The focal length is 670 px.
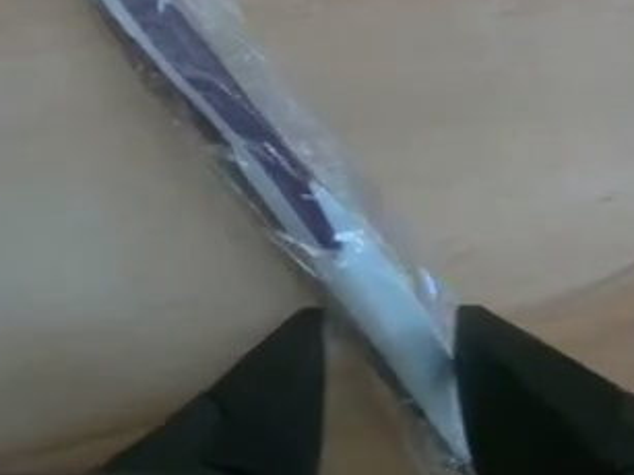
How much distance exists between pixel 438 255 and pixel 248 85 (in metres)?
0.05

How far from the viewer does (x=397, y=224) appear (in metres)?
0.12

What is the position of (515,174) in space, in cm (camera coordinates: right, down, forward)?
(4.1, -1.3, 13.5)

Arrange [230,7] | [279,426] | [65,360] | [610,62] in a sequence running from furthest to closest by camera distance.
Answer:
1. [610,62]
2. [230,7]
3. [65,360]
4. [279,426]

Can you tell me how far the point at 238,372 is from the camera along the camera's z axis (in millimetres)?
80

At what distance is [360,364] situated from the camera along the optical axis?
0.368 feet

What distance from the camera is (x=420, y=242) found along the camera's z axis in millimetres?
124

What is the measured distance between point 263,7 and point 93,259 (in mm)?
55

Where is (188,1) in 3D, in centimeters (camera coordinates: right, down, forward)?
(-2.2, -4.1, 11.6)

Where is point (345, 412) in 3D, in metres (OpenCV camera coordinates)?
(0.005, 0.028, 0.110)

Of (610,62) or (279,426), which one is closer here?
(279,426)

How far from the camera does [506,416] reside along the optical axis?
0.274ft

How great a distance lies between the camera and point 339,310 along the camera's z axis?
11.2cm

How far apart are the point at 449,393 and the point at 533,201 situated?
46 mm

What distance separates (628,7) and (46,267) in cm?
14.5

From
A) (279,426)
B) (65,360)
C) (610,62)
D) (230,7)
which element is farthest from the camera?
(610,62)

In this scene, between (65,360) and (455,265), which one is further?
(455,265)

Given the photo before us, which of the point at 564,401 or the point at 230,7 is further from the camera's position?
the point at 230,7

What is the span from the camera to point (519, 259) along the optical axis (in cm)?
13.1

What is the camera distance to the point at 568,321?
13.3 centimetres

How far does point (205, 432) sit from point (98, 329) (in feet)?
0.13

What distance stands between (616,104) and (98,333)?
0.12m

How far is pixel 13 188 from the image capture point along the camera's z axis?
100mm
